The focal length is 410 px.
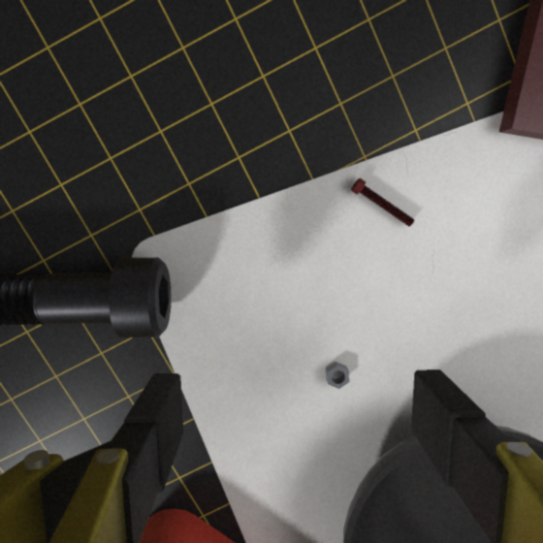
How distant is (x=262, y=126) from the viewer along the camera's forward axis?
165 mm

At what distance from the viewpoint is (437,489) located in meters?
0.190

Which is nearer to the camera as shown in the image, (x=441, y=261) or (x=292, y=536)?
(x=441, y=261)

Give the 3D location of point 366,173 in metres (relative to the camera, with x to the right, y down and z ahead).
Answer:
(0.039, -0.041, 0.168)

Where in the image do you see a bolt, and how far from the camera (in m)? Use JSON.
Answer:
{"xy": [381, 202], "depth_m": 0.166}

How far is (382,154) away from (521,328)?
100 millimetres

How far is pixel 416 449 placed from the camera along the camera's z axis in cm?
15.8

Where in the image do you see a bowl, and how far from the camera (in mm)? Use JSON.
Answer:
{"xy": [411, 501], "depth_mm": 191}

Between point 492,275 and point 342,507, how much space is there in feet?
0.422

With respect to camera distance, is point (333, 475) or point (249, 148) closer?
point (249, 148)

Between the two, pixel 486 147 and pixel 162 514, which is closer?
pixel 486 147

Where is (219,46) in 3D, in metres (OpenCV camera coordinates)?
(-0.020, -0.088, 0.159)

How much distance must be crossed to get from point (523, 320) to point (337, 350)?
0.084m

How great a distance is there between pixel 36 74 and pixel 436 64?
158 mm

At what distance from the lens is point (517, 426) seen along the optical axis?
191 millimetres

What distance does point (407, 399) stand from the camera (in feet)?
0.611

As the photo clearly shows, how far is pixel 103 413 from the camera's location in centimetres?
18.4

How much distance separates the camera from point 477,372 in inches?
7.29

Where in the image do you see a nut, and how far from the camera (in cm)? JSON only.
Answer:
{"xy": [340, 380], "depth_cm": 18.1}

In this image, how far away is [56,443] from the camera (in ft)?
0.611
